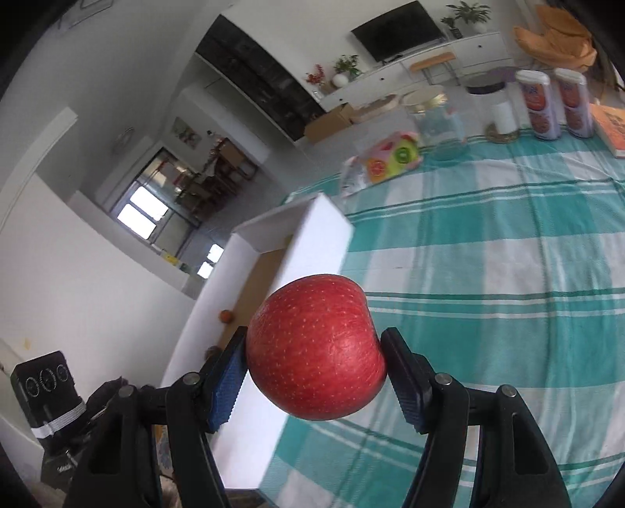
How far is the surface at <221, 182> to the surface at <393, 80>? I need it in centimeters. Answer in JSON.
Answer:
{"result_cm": 325}
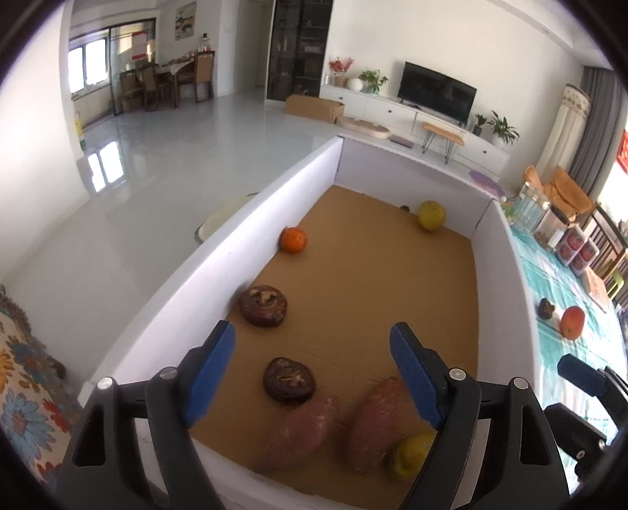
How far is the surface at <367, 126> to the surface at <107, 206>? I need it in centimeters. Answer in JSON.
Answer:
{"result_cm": 251}
